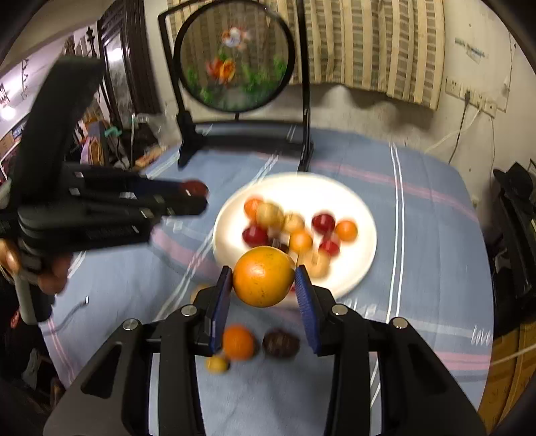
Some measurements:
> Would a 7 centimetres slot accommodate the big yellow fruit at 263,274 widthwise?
Yes.
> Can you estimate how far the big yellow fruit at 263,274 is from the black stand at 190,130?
55.0 centimetres.
